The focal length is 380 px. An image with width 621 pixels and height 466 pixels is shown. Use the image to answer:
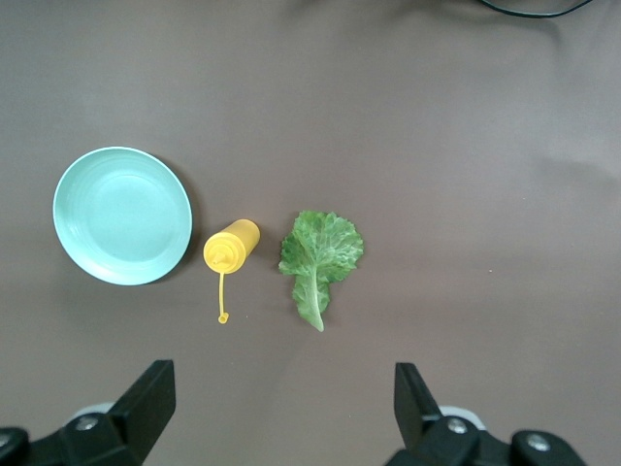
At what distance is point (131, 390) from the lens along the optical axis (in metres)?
0.124

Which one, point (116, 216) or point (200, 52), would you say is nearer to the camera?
point (200, 52)

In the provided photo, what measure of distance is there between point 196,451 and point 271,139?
0.529m

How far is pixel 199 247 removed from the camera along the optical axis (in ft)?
1.856

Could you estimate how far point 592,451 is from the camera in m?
0.624

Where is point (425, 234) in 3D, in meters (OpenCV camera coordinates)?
(0.168, 0.000, 0.560)

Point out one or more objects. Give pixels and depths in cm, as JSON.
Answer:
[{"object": "mint-green plate", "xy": [121, 216], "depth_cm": 55.4}, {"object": "green lettuce leaf", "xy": [318, 255], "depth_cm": 54.4}, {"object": "yellow squeeze bottle", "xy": [230, 247], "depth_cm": 41.1}]

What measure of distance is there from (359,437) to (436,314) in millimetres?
246

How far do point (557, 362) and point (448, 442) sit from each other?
63.1 cm

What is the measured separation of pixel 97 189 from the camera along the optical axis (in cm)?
54.7

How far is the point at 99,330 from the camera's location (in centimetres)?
59.1

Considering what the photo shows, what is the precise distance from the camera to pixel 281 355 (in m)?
0.596

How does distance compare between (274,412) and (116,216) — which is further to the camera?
(274,412)

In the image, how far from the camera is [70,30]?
0.513m

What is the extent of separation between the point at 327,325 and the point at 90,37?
1.755 feet

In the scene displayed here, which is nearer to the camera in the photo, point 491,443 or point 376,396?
point 491,443

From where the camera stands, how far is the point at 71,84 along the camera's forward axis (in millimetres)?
525

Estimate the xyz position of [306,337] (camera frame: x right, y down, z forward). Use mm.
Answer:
(-11, 162, 590)
